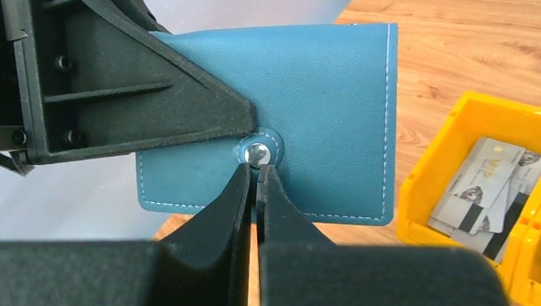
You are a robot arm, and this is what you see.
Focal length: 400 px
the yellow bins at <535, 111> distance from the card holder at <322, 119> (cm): 35.2
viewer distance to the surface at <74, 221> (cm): 64.9
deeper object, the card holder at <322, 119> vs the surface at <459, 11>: surface at <459, 11>
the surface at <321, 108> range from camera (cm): 14.2
